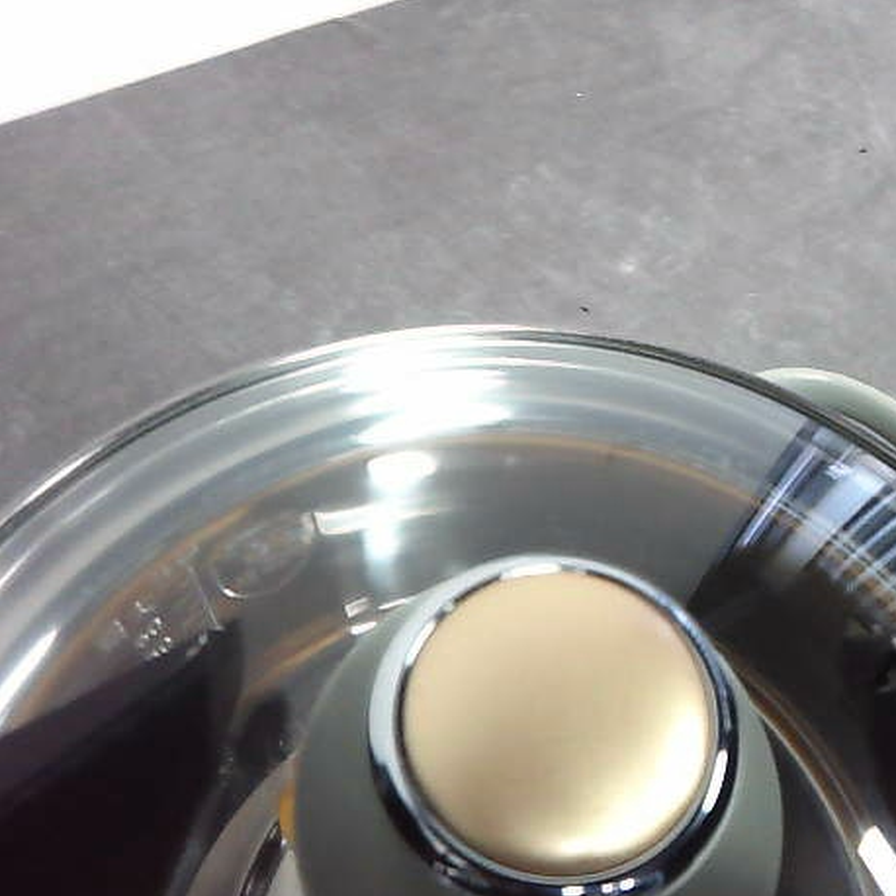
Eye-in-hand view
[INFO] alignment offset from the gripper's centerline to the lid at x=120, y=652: Left 3 inches and down 1 inch.
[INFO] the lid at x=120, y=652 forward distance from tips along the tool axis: 2 inches.
